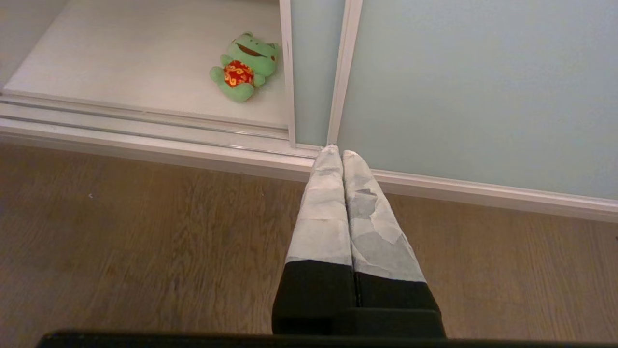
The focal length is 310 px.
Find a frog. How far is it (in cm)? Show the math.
Location: (249, 59)
Opposite edges: (223, 92), (264, 42)
Size in the image = sqrt((264 - 223)**2 + (92 - 42)**2) = 65 px
Physical size ~ 15.9 cm
Depth = focal length * physical size / size in the image = 310 * 15.9 / 65 = 75.8 cm
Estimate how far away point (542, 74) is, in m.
0.420
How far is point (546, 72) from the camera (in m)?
0.416
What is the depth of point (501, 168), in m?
0.623
